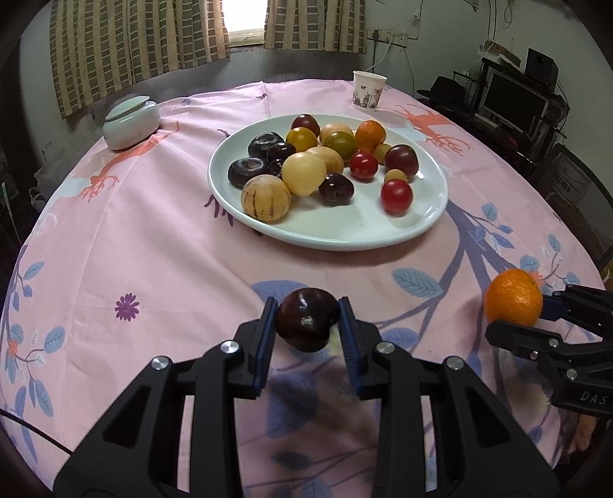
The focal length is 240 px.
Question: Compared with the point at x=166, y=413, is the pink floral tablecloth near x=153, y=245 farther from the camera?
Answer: yes

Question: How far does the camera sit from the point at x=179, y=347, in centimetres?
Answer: 13.3cm

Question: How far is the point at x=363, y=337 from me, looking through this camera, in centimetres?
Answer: 9.0cm

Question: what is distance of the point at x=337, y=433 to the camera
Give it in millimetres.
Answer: 102mm

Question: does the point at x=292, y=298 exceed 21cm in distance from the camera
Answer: no

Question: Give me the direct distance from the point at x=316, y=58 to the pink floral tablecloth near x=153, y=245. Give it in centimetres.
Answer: 115.6cm

